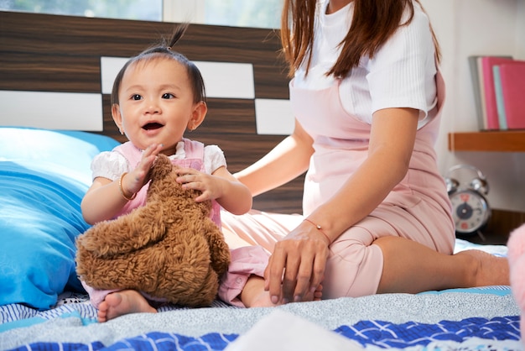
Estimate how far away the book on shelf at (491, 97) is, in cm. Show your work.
Edge pixels: (495, 56), (495, 129)
Physical span ≈ 35.9 cm
Span in pixels = 129 − 56 = 73 px
Focal length ≈ 640 px
Depth = focal length × physical span / span in pixels = 640 × 35.9 / 73 = 314.7 cm
